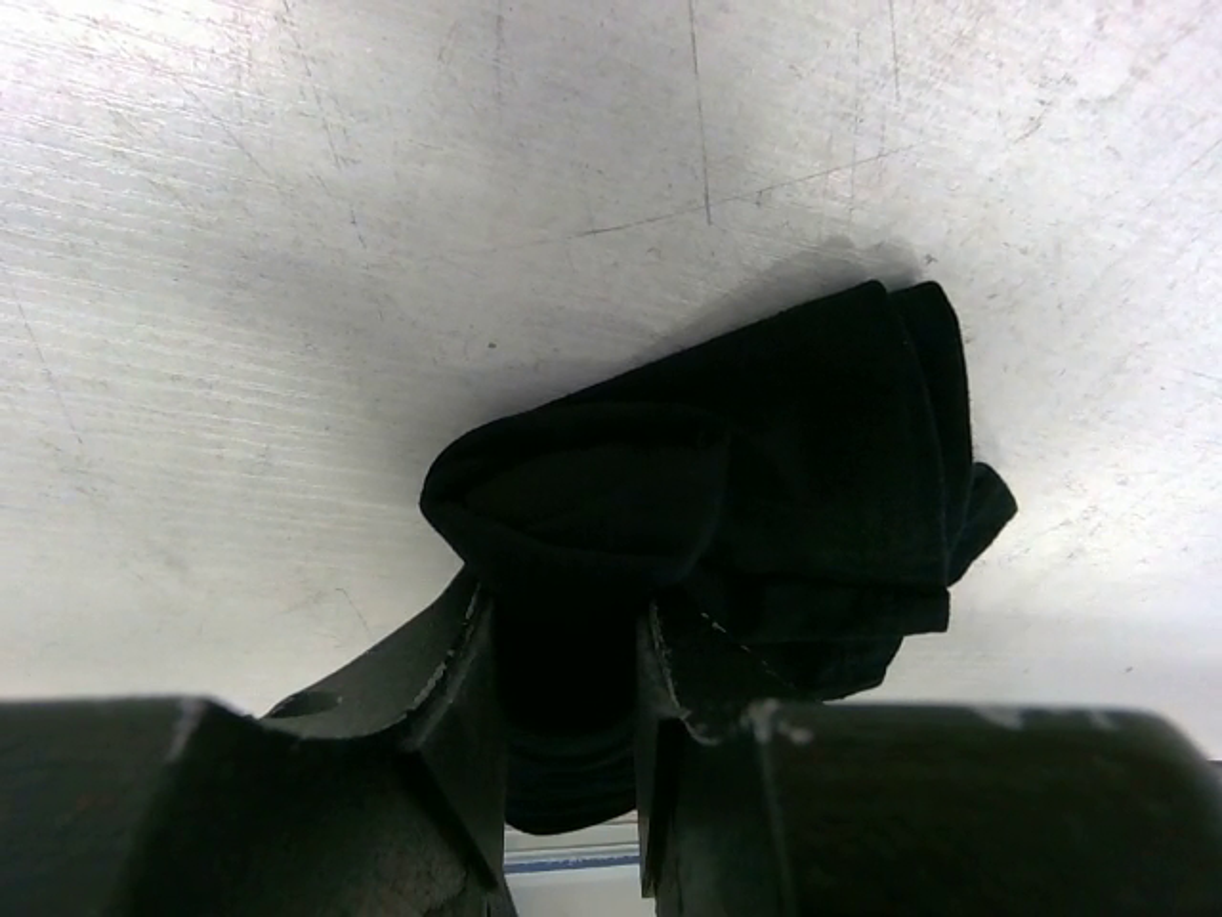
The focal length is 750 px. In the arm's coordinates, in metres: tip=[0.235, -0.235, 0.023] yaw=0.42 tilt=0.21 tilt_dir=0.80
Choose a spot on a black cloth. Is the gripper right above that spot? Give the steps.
Black cloth: pixel (778, 472)
Spot straight below the gripper: (572, 508)
Offset right in the picture ≈ 0.040 m
Offset up in the picture ≈ 0.013 m
Picture right, in the arm's axes = (cos(yaw), sin(yaw)) = (cos(0.42), sin(0.42)) = (0.913, 0.408)
Picture up, in the arm's axes = (-sin(yaw), cos(yaw)) = (-0.408, 0.913)
Move = offset right * picture right + offset up * picture up = 0.040 * (0.913, 0.408) + 0.013 * (-0.408, 0.913) = (0.031, 0.028) m
Target = tip + move = (0.235, -0.235) + (0.031, 0.028) = (0.266, -0.207) m
Length of the move = sqrt(0.031^2 + 0.028^2) = 0.042 m
Lined up (within 0.02 m)? 0.042 >= 0.02, so no
